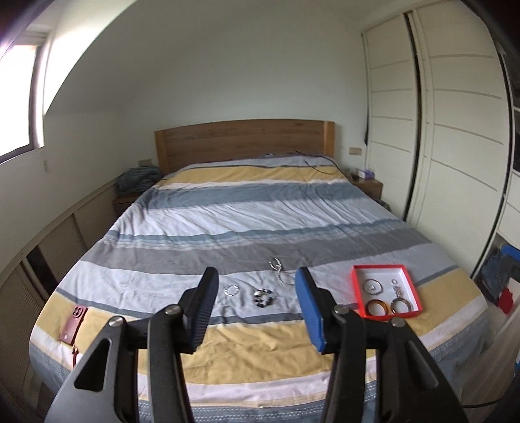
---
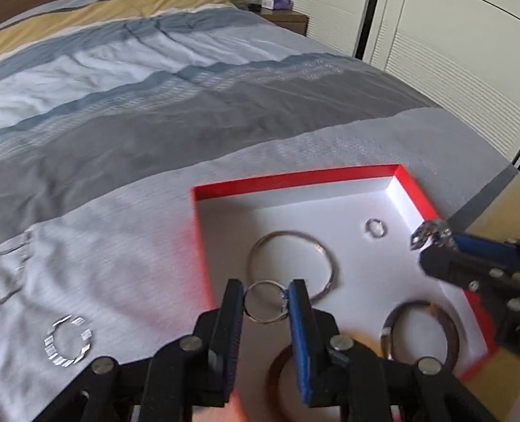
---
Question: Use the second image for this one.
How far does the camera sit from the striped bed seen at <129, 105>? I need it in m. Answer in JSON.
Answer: {"estimate_m": 0.36}

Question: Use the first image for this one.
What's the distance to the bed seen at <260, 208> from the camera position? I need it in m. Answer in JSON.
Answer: {"estimate_m": 1.08}

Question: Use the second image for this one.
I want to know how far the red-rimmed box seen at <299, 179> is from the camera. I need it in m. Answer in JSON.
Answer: {"estimate_m": 0.25}

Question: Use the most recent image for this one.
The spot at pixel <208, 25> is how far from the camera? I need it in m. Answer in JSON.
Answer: {"estimate_m": 0.76}

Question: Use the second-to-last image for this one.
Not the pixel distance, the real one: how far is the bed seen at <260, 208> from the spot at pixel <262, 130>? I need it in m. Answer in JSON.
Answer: {"estimate_m": 1.10}

